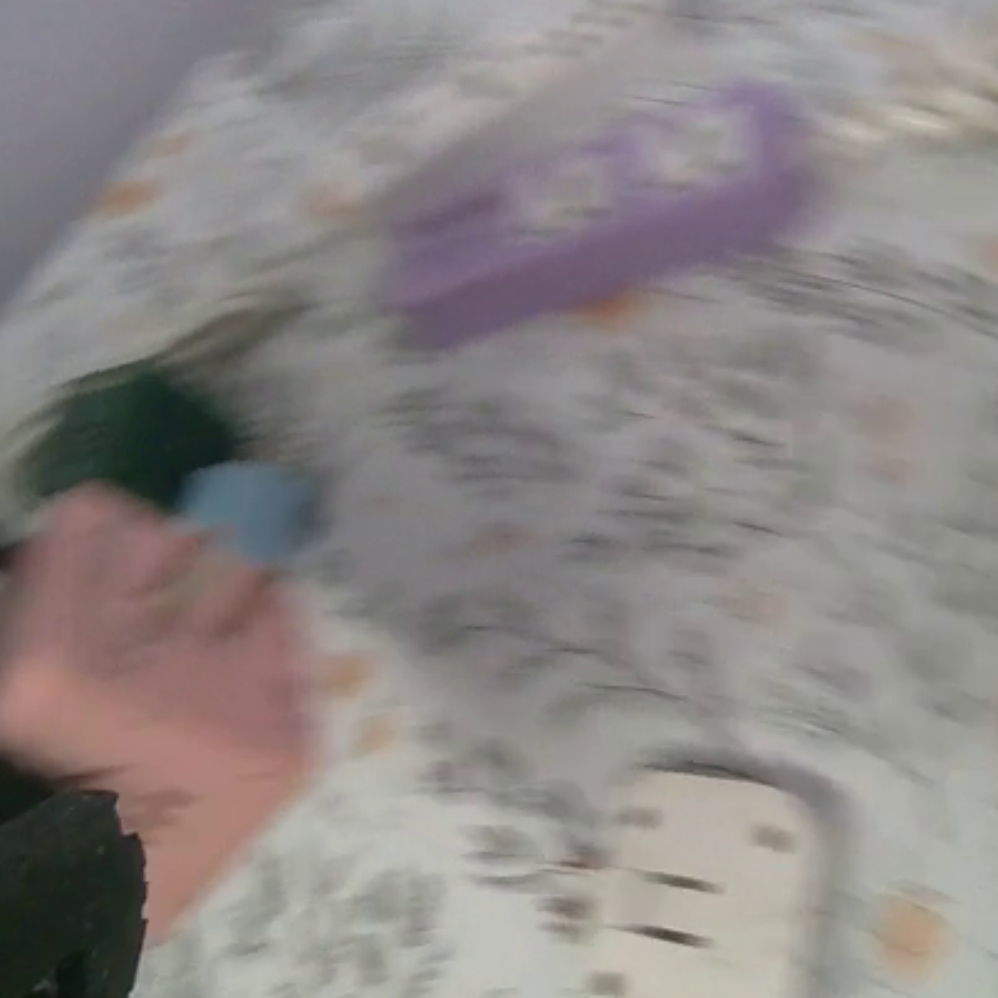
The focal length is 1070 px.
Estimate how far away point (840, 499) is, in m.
0.30
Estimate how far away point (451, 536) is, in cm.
37.0
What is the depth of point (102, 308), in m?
0.56
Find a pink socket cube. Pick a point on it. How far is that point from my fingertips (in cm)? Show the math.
Where the fingertips would meet: pixel (600, 845), depth ≈ 9.5 cm
Pink socket cube: pixel (117, 674), depth ≈ 19.0 cm
Ahead = object depth - fingertip depth = 19.0 - 9.5 = 9.5 cm
Right of the fingertips ≈ -8.5 cm
Down from the fingertips ≈ 0.3 cm
Straight-line distance = sqrt(ahead^2 + right^2 + down^2) = sqrt(9.5^2 + (-8.5)^2 + 0.3^2) = 12.8 cm
